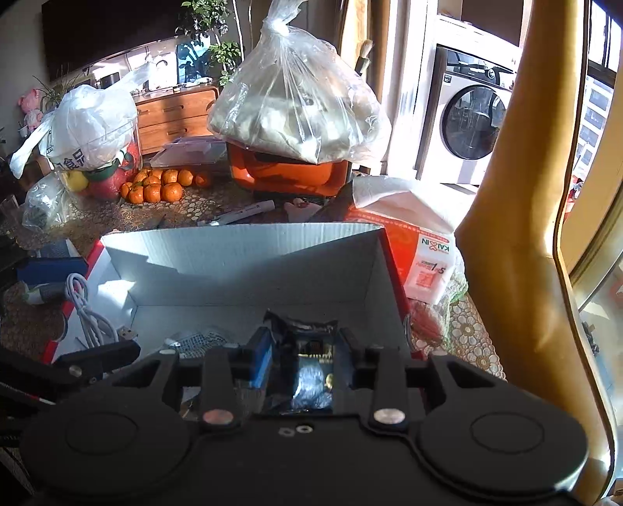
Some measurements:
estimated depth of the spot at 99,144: 15.3 inches.
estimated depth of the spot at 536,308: 13.0 inches.
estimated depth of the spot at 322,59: 11.3 inches.
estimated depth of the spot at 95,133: 14.6 inches.
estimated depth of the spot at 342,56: 42.7 inches.
